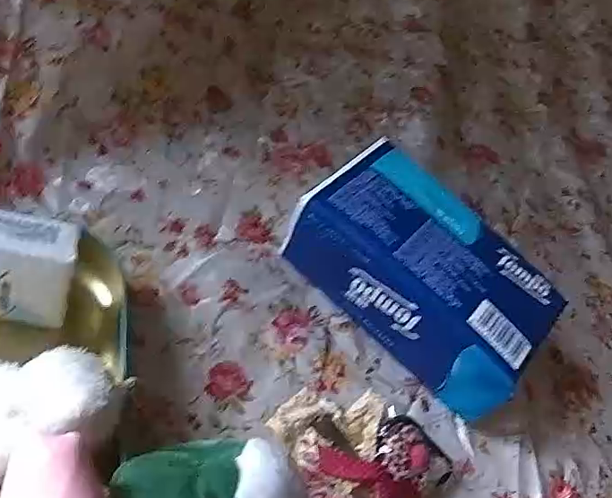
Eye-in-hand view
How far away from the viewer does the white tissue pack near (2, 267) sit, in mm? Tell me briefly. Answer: Depth: 290 mm.
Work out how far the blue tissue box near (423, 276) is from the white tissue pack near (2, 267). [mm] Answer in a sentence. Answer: My estimate is 218 mm.
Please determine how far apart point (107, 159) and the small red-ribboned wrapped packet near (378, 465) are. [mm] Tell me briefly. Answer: approx 250 mm
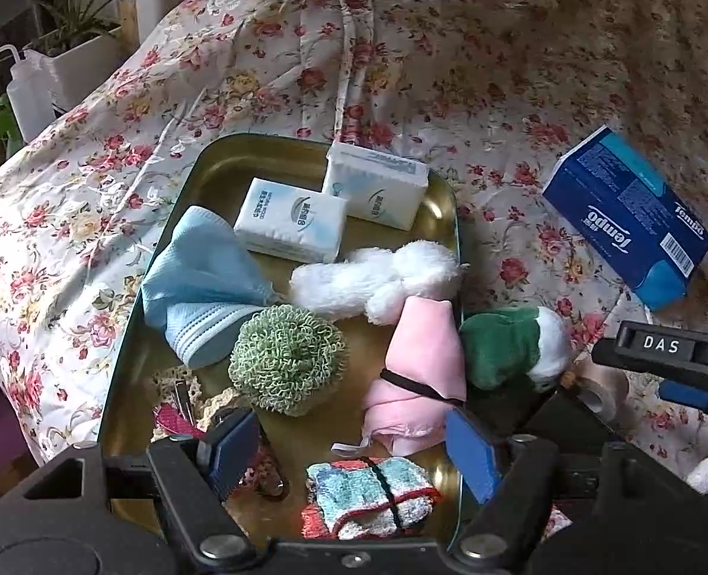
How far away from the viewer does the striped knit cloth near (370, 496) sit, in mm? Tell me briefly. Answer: Depth: 197 mm.
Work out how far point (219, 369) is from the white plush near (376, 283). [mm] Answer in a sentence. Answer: My estimate is 111 mm.
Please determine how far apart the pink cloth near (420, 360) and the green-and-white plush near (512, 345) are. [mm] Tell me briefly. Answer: approx 59 mm
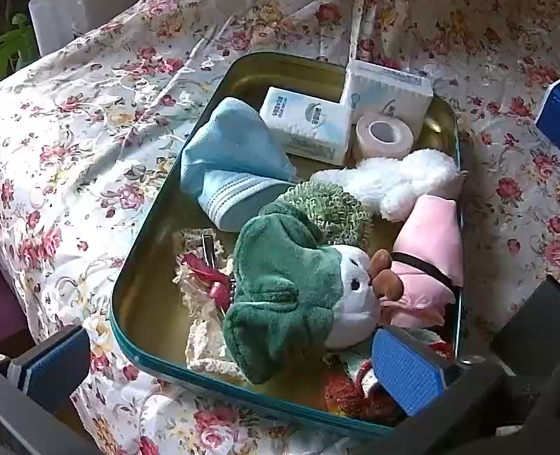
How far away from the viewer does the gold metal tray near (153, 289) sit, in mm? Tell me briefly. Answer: Depth: 286 mm.
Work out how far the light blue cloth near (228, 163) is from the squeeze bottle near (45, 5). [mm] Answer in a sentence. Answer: My estimate is 509 mm.
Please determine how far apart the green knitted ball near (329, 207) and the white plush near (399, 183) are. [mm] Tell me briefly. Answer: approx 64 mm
